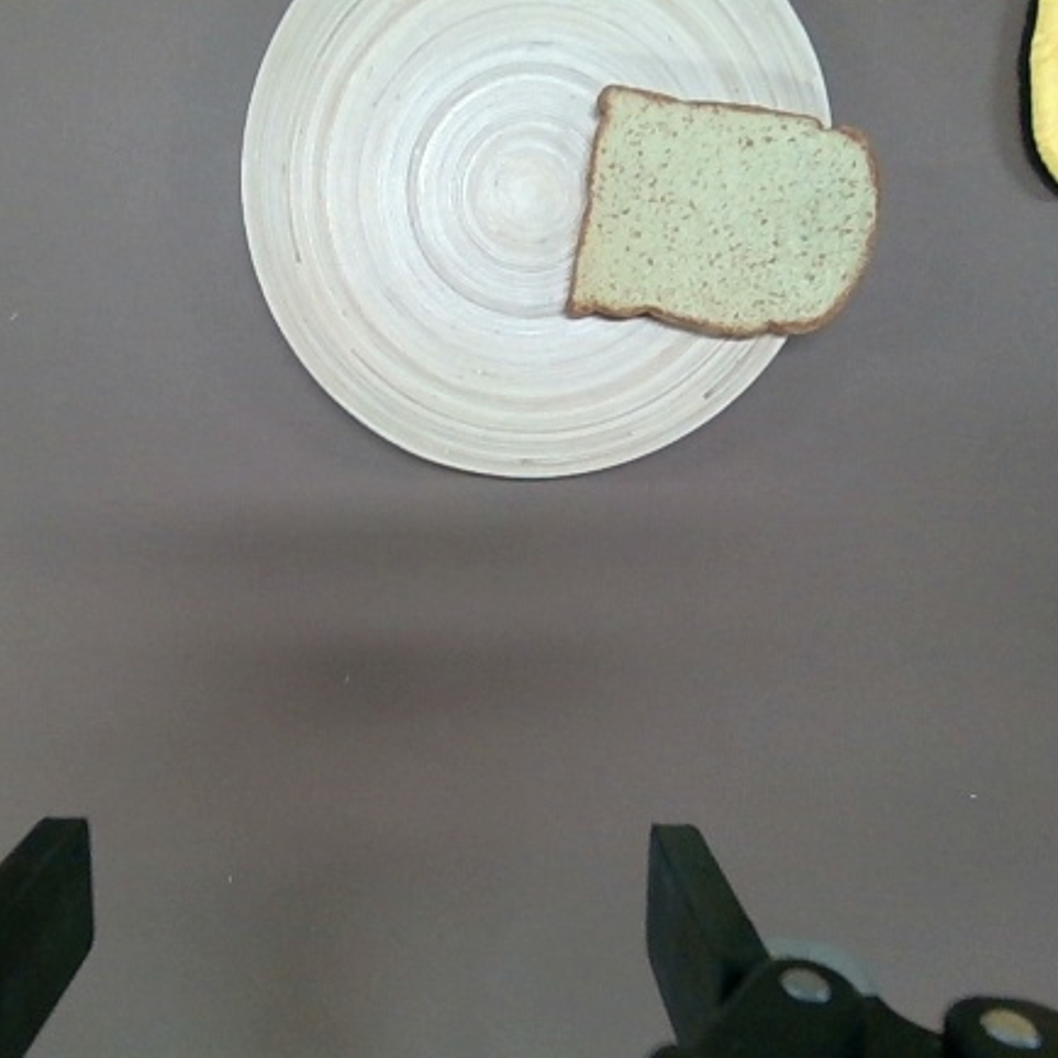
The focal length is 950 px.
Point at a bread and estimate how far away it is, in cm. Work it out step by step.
Position in the image: (732, 215)
Opposite edges: (589, 198), (871, 242)
Size in pixels = sqrt((871 - 589)^2 + (242 - 198)^2) = 285 px
Actual size ≈ 13.9 cm
Distance from the camera = focal length * actual size / size in pixels = 950 * 13.9 / 285 = 46.3 cm
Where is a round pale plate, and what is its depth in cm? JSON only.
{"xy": [435, 71], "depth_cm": 49.2}
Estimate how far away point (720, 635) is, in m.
0.555
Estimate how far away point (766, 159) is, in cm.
46.3
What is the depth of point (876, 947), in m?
0.587
